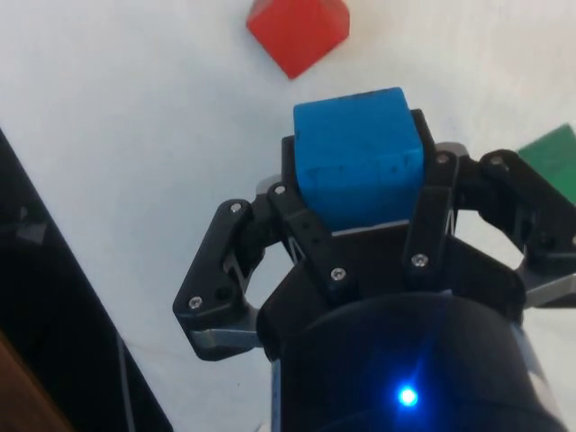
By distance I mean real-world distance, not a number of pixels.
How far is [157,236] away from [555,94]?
379 millimetres

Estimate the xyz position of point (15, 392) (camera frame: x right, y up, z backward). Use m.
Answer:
(-0.420, -0.256, -0.847)

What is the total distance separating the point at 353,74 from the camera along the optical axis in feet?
1.390

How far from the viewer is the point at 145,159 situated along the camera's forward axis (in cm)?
49.8

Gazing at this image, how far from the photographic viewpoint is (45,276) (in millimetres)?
1485

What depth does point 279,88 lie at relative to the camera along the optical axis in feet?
1.438

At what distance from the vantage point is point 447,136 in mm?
447

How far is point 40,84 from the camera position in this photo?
0.461 meters

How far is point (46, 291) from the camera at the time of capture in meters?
1.447

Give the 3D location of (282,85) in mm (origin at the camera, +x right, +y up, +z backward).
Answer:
(-6, 112, -436)

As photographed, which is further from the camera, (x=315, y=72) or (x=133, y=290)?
(x=133, y=290)

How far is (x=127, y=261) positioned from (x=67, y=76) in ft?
0.681

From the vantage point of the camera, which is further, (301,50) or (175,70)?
(175,70)

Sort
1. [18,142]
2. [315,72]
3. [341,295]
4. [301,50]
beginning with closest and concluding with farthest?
1. [341,295]
2. [301,50]
3. [315,72]
4. [18,142]

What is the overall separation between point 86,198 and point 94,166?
41 mm

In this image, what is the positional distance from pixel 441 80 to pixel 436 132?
0.045m

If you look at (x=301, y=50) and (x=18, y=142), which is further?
(x=18, y=142)

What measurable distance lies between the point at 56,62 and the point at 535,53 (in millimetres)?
369

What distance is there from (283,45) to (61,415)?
2.544 feet

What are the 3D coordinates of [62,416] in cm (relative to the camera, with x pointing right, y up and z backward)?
(-37.0, -31.1, -90.1)

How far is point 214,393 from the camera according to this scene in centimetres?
72.5

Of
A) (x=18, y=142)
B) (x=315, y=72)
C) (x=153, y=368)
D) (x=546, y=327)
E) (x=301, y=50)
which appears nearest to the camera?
(x=301, y=50)

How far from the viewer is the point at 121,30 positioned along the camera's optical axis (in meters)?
0.423
